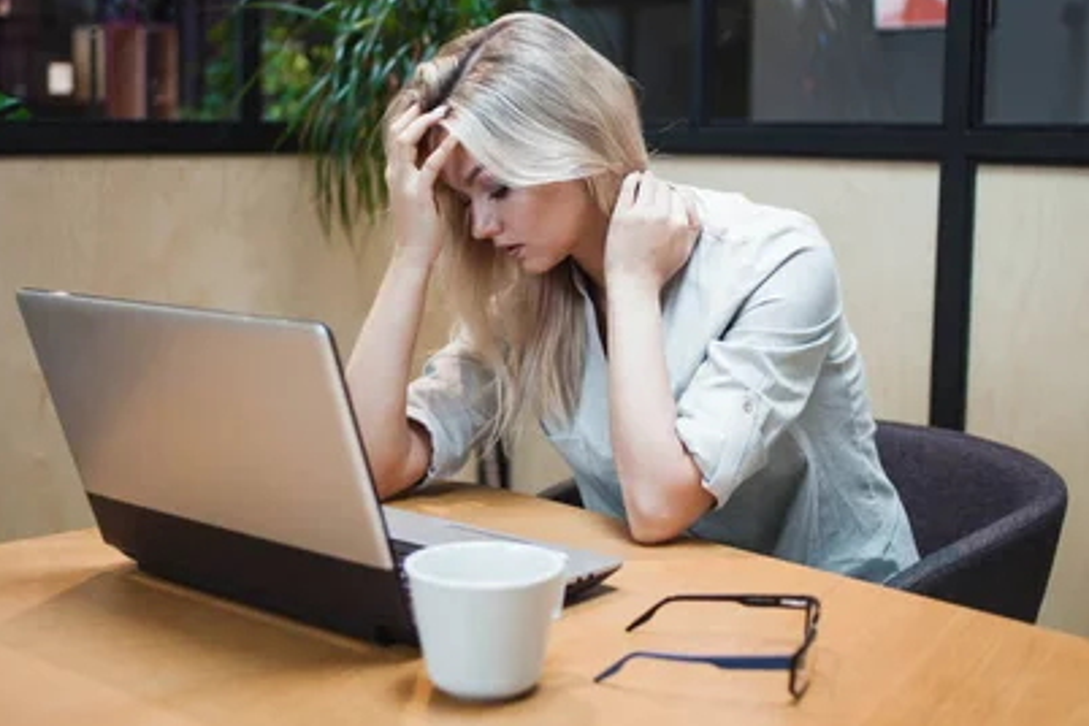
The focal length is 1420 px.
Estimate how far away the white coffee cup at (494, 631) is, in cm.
92.2
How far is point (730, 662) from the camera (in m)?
0.998
